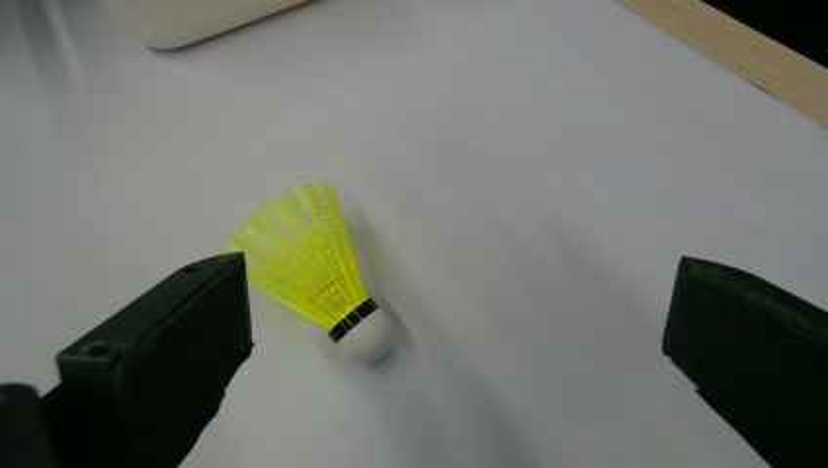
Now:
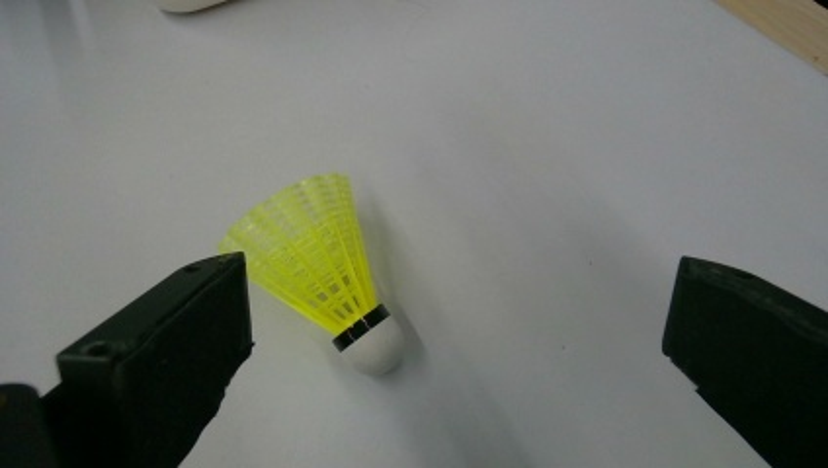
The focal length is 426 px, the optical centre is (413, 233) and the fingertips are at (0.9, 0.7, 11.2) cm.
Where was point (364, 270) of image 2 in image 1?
[353, 268]
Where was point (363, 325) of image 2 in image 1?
[355, 316]
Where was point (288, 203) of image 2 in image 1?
[283, 209]
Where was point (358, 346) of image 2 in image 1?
[351, 335]
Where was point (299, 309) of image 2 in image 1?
[296, 306]
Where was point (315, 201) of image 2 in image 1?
[307, 207]
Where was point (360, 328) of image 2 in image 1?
[352, 319]
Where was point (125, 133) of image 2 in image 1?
[119, 158]
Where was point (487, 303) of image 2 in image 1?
[467, 295]
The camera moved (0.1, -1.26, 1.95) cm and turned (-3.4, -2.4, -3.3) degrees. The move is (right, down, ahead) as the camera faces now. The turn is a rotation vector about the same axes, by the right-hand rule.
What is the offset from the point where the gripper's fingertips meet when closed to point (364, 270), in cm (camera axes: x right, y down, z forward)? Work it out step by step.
In image 1: (353, 268)
Lens distortion: small
Without the rotation = (353, 268) rotated by (3.4, 2.4, 3.3) degrees = (370, 240)
Disparity in y = 240 − 270 = -30 px
Pixels from centre = 240 − 233 = 7 px
Depth = (focal length × move down − pixels from centre × move ahead) ÷ disparity = (426 × (-1.26) − 7 × 1.95) ÷ (-30) = (-536.76 − 13.65) ÷ (-30) = -550.41 ÷ (-30) = 18.3 cm
Right of the camera = (x − centre x) × depth ÷ focal length = (364 − 413) × 18.3 ÷ 426 = -2.1 cm
Down from the camera = (y − centre y) × depth ÷ focal length = (270 − 233) × 18.3 ÷ 426 = 1.6 cm
From the fingertips = (right, down, depth) − fingertips = (-2.1, 1.6, 18.3) − (0.9, 0.7, 11.2) = (-3.0, 0.9, 7.1) cm
Would closing now pinch that exact spot? no
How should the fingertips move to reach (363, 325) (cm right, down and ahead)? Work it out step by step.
In image 1: (355, 316)
Lens distortion: small
Without the rotation = (355, 316) rotated by (3.4, 2.4, 3.3) degrees = (370, 287)
Disparity in y = 287 − 325 = -38 px
Pixels from centre = 287 − 233 = 54 px
Depth = (focal length × move down − pixels from centre × move ahead) ÷ disparity = (426 × (-1.26) − 54 × 1.95) ÷ (-38) = (-536.76 − 105.3) ÷ (-38) = -642.06 ÷ (-38) = 16.9 cm
Right of the camera = (x − centre x) × depth ÷ focal length = (363 − 413) × 16.9 ÷ 426 = -2.0 cm
Down from the camera = (y − centre y) × depth ÷ focal length = (325 − 233) × 16.9 ÷ 426 = 3.6 cm
From the fingertips = (right, down, depth) − fingertips = (-2.0, 3.6, 16.9) − (0.9, 0.7, 11.2) = (-2.9, 2.9, 5.7) cm
Would closing now pinch that exact spot? no
